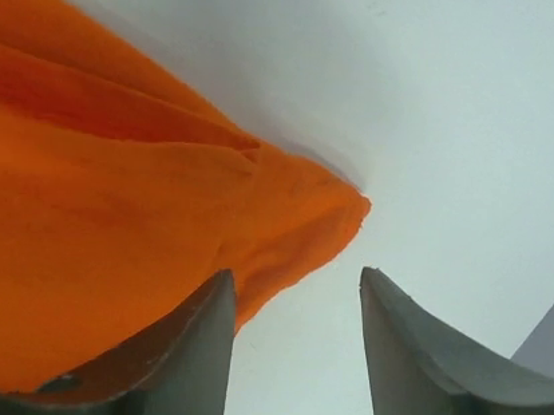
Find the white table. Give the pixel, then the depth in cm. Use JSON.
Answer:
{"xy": [475, 87], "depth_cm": 22.2}

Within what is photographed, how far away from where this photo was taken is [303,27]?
0.184 metres

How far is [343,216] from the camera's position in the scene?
0.218 m

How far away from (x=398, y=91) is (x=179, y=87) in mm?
88

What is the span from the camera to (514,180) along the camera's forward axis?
0.253m

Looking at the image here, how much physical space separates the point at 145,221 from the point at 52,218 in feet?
0.093

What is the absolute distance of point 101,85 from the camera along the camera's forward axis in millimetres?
156

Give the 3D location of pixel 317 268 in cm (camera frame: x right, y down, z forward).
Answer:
(1.8, 2.6, 22.5)

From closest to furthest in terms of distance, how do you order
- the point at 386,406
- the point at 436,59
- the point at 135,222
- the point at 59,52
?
the point at 386,406
the point at 59,52
the point at 135,222
the point at 436,59

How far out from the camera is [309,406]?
0.262 meters

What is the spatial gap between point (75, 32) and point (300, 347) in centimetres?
16.2

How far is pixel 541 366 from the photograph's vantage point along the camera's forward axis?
0.348 metres

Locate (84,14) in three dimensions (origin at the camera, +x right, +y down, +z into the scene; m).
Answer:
(-0.057, -0.057, 0.157)

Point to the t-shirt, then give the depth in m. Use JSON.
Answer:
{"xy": [31, 237], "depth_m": 0.166}

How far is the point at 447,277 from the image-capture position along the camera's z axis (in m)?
0.262

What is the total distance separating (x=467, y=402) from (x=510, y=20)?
205mm

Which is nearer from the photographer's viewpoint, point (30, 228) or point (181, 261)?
point (30, 228)

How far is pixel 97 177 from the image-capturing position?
0.166 m

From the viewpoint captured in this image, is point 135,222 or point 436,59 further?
point 436,59
